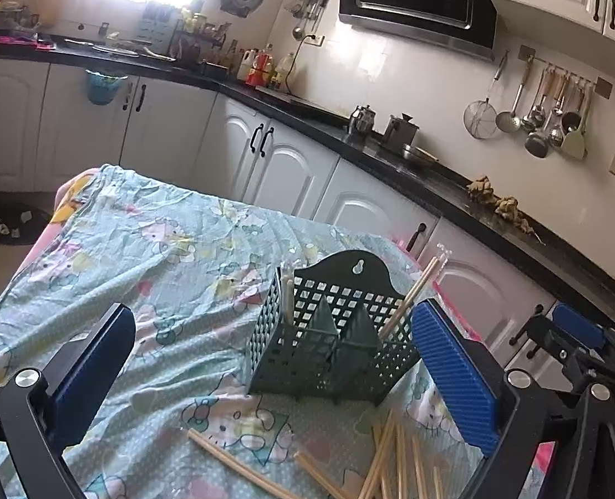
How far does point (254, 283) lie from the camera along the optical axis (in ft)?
1.676

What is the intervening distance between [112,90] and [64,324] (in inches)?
45.51

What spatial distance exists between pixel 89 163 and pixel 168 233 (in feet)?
3.599

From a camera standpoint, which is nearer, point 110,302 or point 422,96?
point 110,302

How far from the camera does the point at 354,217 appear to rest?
3.461 feet

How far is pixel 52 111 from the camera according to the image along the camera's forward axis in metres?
1.008

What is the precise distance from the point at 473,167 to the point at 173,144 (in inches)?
53.91

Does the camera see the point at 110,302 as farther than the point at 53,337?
Yes

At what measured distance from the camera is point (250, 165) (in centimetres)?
138.2

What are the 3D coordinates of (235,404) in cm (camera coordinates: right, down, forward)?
(-6.8, 15.8, 31.6)

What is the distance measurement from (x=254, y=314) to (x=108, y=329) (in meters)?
0.367

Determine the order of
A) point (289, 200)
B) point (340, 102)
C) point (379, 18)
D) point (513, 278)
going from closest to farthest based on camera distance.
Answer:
point (513, 278) → point (289, 200) → point (379, 18) → point (340, 102)

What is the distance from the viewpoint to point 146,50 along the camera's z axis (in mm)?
1455

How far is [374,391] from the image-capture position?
1.266ft

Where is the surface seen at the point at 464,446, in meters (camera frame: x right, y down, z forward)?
(0.215, 0.265, 0.367)

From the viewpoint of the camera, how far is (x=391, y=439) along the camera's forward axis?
34.8 centimetres

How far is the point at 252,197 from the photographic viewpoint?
1389 millimetres

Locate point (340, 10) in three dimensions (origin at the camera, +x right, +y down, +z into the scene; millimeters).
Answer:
(213, -1268, 1505)

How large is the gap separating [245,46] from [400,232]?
5.575 feet

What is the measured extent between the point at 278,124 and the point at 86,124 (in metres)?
0.821

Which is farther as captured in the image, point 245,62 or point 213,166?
point 245,62

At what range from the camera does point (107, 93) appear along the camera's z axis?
3.456 feet

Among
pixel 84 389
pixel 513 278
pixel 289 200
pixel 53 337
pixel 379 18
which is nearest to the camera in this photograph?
pixel 84 389
